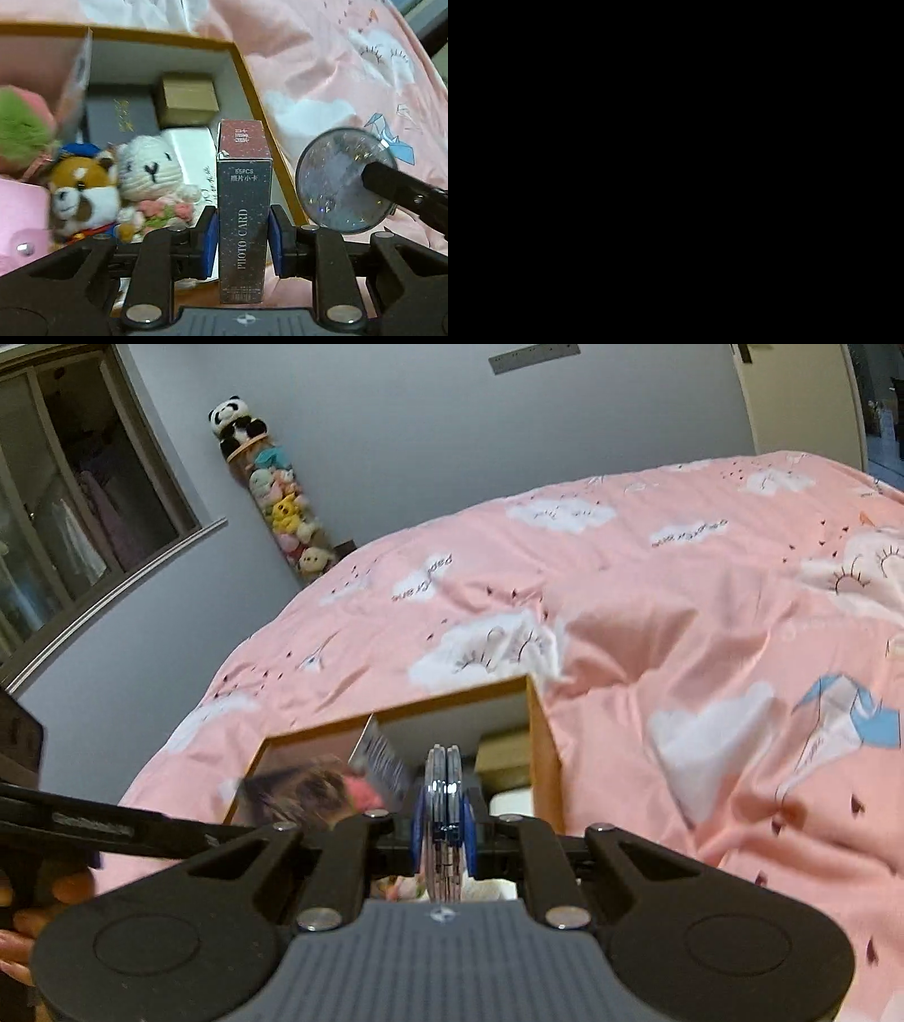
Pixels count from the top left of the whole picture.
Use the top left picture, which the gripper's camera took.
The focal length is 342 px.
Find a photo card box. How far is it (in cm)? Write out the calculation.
Pixel: (244, 211)
Endpoints: (217, 212), (269, 212)
Span in pixels = 269 − 217 = 52 px
Real span ≈ 1.9 cm
Depth = focal length × real span ÷ span in pixels = 342 × 1.9 ÷ 52 = 12.5 cm
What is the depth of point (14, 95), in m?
0.217
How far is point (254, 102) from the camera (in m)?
0.322
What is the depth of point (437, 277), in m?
0.066
